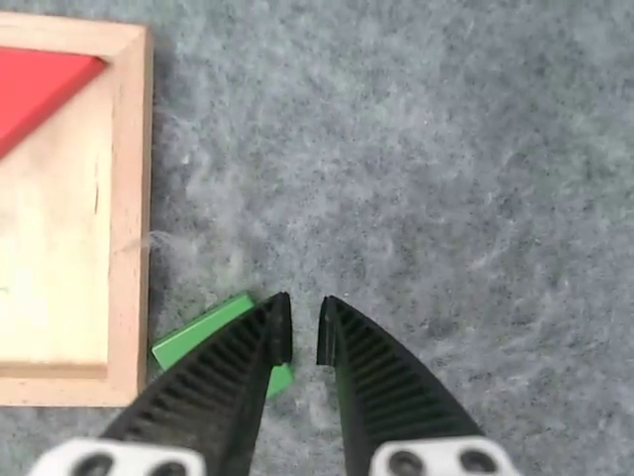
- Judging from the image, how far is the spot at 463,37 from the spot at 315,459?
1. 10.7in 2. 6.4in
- 2. 6.4in
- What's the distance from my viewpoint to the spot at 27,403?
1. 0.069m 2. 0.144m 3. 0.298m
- 2. 0.144m
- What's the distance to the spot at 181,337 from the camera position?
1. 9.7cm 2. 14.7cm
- 2. 14.7cm
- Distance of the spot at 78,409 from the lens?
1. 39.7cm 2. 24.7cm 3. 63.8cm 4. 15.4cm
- 4. 15.4cm
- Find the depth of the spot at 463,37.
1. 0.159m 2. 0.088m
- 1. 0.159m
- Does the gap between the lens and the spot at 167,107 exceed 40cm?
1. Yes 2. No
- 2. No
